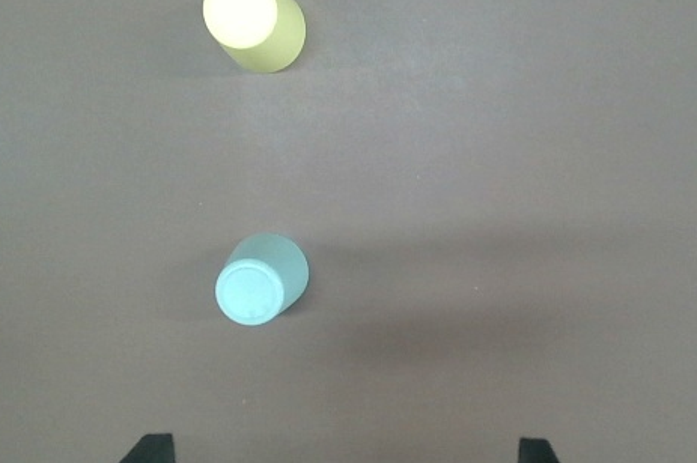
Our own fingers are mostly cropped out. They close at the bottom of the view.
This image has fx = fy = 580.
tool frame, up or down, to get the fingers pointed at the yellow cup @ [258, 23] up
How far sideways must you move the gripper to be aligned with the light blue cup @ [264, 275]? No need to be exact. left 9 cm
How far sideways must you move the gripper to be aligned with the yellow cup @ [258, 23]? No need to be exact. left 9 cm
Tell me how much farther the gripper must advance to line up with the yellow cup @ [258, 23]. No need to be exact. 30 cm
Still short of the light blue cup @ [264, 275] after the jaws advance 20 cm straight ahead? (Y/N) Y
